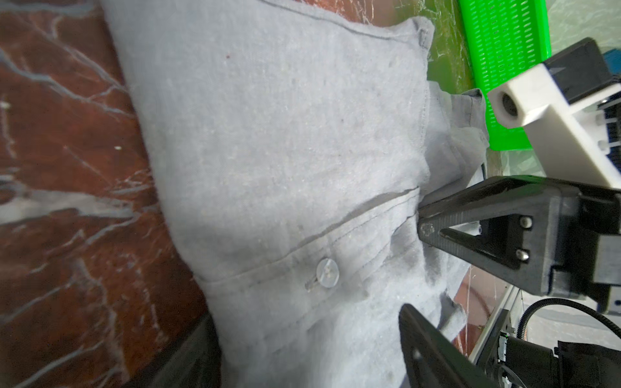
Question: Compare point (104, 63) with point (567, 192): which one is closer to the camera?
Answer: Point (104, 63).

Question: Could you check if point (277, 55) is closer to the camera than 20 cm?
Answer: Yes.

Question: does point (469, 314) exceed 22 cm in distance from the camera
Answer: Yes.

Question: I'd like the distance from the camera to point (152, 110). Give it in cm.
Answer: 7.7 cm.

Question: Check if point (513, 111) is closer to camera than point (548, 85).
Answer: No.

Question: Now find how far point (548, 85) is from point (104, 63). Give it in cm.
Answer: 23.1 cm.

Question: what's the real distance point (277, 55) to point (513, 111)
Give it in cm.
Answer: 17.1 cm.

